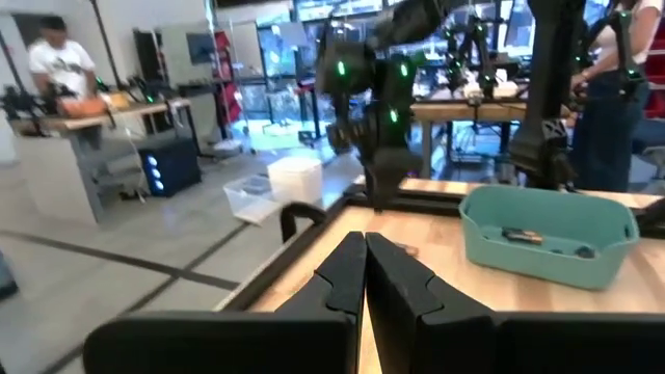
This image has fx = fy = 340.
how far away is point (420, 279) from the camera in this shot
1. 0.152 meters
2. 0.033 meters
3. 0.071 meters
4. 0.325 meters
3
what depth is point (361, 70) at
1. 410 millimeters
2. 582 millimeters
1
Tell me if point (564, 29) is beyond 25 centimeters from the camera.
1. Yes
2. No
1
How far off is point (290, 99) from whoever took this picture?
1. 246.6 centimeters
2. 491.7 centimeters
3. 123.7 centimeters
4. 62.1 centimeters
2
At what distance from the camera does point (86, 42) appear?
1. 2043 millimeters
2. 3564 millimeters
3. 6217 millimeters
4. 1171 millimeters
2
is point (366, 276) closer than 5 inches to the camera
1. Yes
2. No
1
